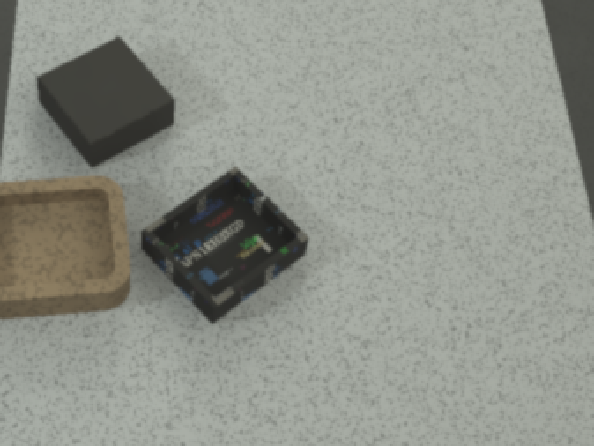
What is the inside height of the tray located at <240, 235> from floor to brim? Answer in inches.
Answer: 0.6 in
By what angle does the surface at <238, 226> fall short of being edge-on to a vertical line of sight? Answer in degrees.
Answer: 90°
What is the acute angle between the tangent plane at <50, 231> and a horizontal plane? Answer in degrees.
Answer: 0°
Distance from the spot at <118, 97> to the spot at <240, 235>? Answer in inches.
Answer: 4.3 in
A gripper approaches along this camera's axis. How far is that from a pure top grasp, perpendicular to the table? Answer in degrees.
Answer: 33°
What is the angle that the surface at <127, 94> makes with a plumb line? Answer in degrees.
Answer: 90°
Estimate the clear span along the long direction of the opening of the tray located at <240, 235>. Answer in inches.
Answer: 2.4 in
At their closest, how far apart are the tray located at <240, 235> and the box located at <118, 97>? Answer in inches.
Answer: 2.2 in
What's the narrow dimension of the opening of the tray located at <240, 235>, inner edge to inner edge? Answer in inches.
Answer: 2.1 in
